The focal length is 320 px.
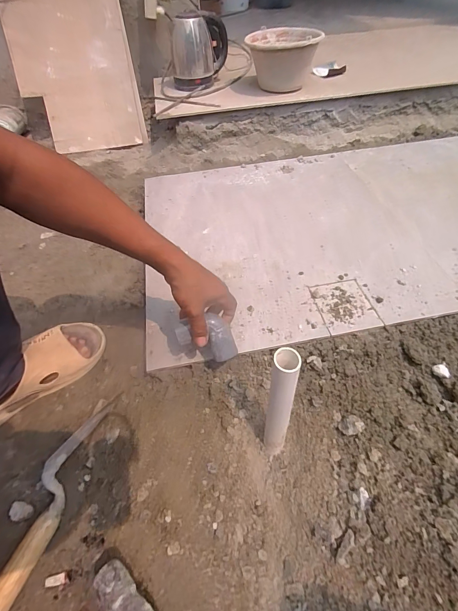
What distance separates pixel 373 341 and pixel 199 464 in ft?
1.124

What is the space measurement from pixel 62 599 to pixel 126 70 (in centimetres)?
131.4

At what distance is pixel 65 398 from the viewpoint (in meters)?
0.571

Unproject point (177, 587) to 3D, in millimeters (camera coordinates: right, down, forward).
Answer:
(-60, 311, 434)

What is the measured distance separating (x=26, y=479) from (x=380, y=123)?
1384mm

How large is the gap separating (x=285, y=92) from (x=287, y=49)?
133mm

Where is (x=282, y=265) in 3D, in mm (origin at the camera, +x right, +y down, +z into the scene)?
(112, -95, 666)

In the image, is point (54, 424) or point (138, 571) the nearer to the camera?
point (138, 571)

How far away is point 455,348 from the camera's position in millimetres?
576

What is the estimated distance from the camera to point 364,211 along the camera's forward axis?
75.2 cm

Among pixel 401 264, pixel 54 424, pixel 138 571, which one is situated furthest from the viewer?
pixel 401 264

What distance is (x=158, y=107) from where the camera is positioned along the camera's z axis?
963 millimetres

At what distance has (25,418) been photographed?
559mm

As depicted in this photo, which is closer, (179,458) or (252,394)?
(179,458)

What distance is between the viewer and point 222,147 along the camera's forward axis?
39.74 inches

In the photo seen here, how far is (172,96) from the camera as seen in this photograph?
3.207 feet

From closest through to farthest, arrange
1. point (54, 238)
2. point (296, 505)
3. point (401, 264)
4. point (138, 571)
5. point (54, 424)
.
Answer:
point (138, 571) < point (296, 505) < point (54, 424) < point (401, 264) < point (54, 238)

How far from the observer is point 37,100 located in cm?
98.4

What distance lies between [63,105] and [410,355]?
1.252 m

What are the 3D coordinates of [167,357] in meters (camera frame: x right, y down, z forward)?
(-0.104, 0.075, 0.557)

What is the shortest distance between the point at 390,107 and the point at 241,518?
127.8cm

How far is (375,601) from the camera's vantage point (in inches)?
16.90

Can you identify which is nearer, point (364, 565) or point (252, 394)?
point (364, 565)
